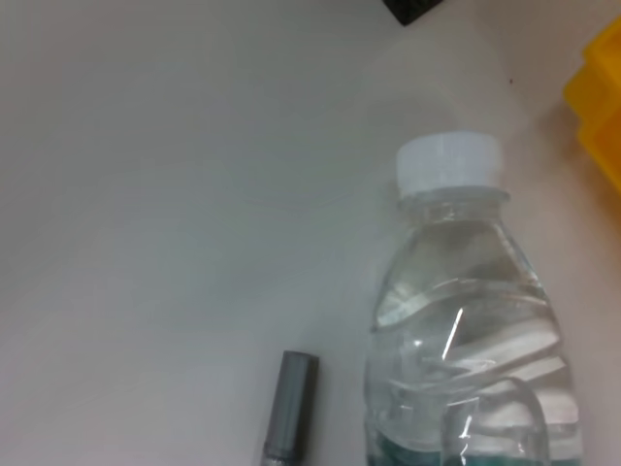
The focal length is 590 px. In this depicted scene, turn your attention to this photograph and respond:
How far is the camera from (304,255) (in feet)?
0.68

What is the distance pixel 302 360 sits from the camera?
193 millimetres

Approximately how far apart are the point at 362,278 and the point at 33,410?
0.12 metres

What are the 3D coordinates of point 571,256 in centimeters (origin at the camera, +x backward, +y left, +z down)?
(-20.4, -8.8, 0.8)

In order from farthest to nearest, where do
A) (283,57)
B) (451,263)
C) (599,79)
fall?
(283,57) → (451,263) → (599,79)

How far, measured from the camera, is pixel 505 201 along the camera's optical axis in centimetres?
20.7

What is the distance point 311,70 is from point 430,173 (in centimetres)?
6.0

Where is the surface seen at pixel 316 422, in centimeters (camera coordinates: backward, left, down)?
(-19.8, 0.0, 6.3)

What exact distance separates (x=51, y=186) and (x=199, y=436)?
0.10 meters

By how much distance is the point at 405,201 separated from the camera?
20.4 centimetres

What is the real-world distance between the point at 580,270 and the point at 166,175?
0.15m

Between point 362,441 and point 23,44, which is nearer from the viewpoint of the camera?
point 362,441

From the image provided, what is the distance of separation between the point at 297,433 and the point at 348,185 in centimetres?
8.6

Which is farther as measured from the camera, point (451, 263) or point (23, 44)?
point (23, 44)

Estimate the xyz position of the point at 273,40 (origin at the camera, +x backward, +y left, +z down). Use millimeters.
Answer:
(-220, 17, -73)

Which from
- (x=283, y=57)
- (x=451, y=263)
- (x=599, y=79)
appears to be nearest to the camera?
(x=599, y=79)

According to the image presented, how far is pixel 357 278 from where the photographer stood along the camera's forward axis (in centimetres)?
20.5

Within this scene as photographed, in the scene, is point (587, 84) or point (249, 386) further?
point (249, 386)

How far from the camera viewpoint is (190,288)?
0.676 feet

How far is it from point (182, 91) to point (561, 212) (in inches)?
5.61

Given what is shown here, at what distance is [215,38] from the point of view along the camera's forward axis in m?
0.22

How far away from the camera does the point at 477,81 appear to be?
21.6cm

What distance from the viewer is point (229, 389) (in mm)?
200
